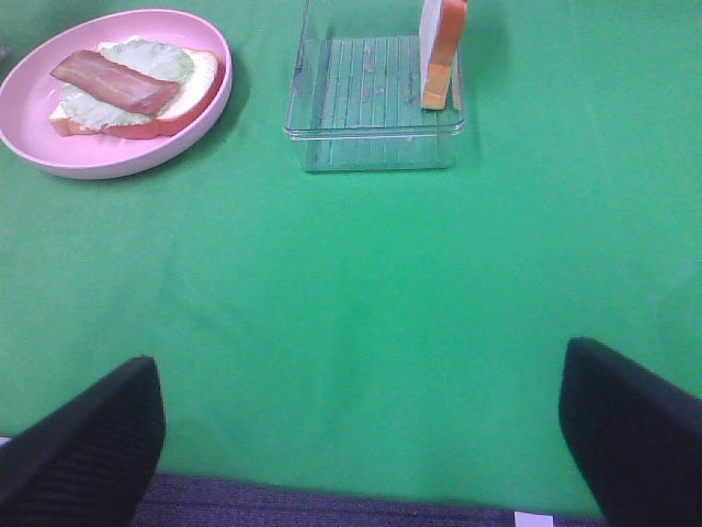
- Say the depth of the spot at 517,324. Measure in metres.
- ~0.343 m
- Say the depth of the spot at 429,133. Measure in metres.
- ~0.386 m
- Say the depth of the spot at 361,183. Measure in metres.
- ~0.421 m
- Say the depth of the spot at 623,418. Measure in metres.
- ~0.096 m
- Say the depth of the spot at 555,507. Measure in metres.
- ~0.285 m
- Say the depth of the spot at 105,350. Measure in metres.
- ~0.361 m
